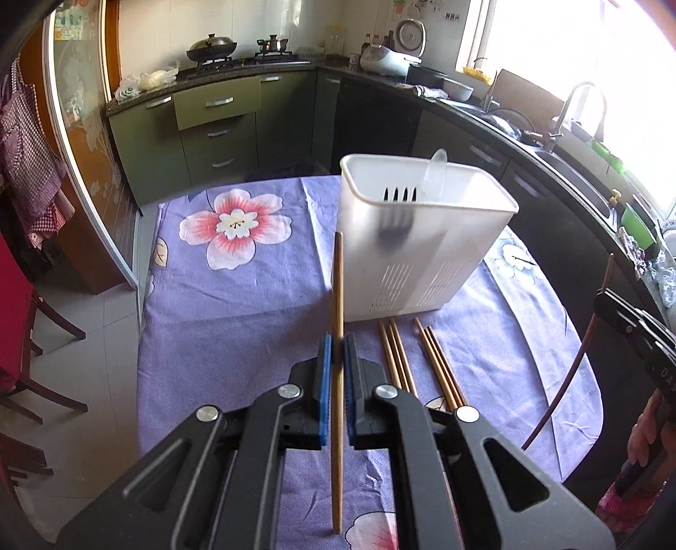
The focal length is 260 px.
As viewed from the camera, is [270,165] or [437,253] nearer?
[437,253]

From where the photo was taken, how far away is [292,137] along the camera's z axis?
1528 mm

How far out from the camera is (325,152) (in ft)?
5.071

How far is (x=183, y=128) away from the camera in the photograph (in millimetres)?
1027

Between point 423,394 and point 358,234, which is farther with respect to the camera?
point 423,394

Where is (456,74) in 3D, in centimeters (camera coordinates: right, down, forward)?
(68.5, -114.6, 101.3)

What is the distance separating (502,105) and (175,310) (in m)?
1.420

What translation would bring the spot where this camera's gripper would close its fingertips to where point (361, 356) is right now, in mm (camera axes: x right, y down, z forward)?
(26, 43, 119)

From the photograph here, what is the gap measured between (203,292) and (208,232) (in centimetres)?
10.3

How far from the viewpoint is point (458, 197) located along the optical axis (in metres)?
0.218

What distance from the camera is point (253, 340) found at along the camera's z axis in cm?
24.7

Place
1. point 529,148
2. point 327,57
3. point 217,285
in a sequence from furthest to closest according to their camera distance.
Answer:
point 327,57, point 529,148, point 217,285

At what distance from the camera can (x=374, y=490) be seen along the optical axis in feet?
0.550

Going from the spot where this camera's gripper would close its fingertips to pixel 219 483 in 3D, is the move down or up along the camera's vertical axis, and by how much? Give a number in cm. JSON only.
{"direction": "down", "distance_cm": 2.4}

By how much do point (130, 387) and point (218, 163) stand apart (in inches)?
52.90

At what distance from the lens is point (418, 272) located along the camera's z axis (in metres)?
0.211

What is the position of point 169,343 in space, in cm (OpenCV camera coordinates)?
(-17.6, 7.0, 22.9)

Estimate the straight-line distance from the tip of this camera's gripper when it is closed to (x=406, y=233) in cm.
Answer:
8.9

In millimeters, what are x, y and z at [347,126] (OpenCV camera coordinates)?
(66, -813, 1236)

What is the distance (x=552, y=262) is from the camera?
0.578 meters

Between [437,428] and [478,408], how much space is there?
0.212m

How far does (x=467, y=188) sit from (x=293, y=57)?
189.6 centimetres

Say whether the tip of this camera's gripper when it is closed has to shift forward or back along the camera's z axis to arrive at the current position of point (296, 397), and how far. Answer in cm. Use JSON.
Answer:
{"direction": "back", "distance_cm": 5.4}

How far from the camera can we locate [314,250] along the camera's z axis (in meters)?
0.328

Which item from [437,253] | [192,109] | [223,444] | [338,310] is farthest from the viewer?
[192,109]

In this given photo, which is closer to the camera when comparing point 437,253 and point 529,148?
point 437,253

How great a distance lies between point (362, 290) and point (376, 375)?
0.432 ft
